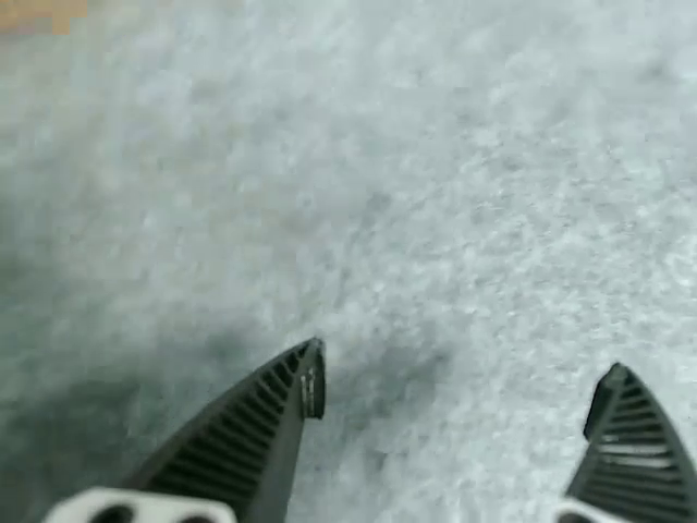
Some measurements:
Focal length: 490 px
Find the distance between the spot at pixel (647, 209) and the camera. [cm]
18.5
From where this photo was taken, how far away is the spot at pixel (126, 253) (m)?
0.159
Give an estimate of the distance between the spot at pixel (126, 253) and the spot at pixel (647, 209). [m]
0.186
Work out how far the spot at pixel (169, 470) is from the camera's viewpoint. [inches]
3.2
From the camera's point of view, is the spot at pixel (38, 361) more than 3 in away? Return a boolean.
true
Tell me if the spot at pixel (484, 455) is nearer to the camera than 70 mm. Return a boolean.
false
